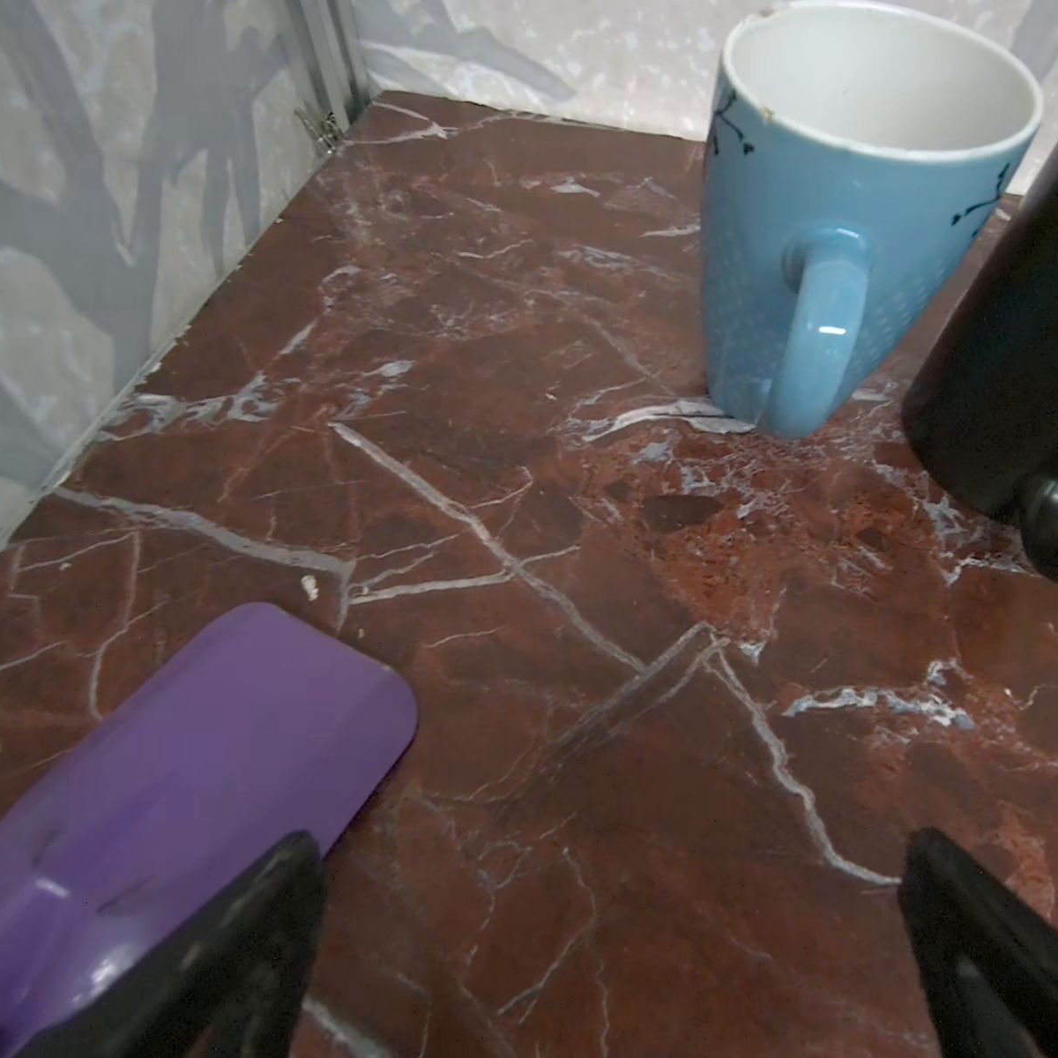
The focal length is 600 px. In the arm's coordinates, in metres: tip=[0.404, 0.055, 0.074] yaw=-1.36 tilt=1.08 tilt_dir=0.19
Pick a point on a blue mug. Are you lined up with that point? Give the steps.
Blue mug: pixel (860, 210)
Going straight down, the gripper lands at: (599, 908)
Gap right in the image: about 0.058 m
Gap up in the image: about 0.125 m
Image right, in the arm's axes = (cos(yaw), sin(yaw)) = (cos(-1.36), sin(-1.36)) = (0.209, -0.978)
Image up, in the arm's axes = (-sin(yaw), cos(yaw)) = (0.978, 0.209)
Move = gap right * image right + gap up * image up = 0.058 * (0.209, -0.978) + 0.125 * (0.978, 0.209) = (0.134, -0.031) m
Goal = tip + move = (0.404, 0.055) + (0.134, -0.031) = (0.538, 0.024) m
Distance to move = sqrt(0.134^2 + (-0.031)^2) = 0.138 m
Lined up (within 0.02 m)? 0.138 >= 0.02, so no
